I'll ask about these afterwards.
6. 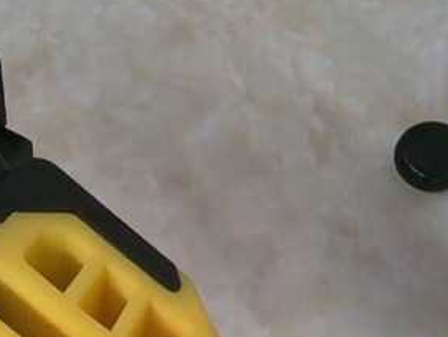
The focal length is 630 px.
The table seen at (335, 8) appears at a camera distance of fifty centimetres.
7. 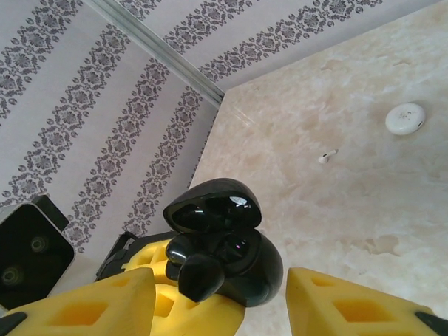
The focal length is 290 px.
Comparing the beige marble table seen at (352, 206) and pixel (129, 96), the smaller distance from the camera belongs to the beige marble table seen at (352, 206).
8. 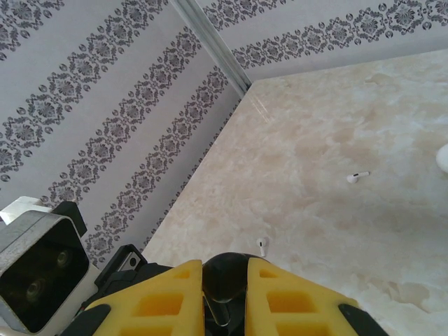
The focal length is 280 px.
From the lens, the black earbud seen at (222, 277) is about eight centimetres away.
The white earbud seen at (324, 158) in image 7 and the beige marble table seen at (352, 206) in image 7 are ten centimetres apart.
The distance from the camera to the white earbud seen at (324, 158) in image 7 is fifty centimetres.
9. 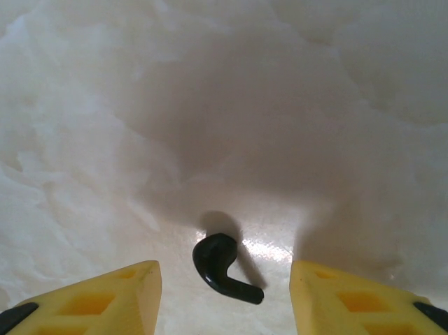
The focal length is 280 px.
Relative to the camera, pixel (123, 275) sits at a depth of eight centimetres.
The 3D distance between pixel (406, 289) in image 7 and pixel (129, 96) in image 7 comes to seventy-two centimetres.
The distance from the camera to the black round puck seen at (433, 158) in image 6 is forty-one centimetres.
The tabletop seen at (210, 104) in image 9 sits nine centimetres from the camera.
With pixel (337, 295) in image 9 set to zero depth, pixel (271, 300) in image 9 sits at four centimetres.
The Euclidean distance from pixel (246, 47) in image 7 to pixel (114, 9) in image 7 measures thirty-six centimetres.
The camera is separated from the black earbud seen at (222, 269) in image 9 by ten centimetres.
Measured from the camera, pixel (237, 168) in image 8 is sixty-three centimetres away.
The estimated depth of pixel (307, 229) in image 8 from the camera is forty-three centimetres.
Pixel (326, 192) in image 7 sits forty-seven centimetres from the camera.
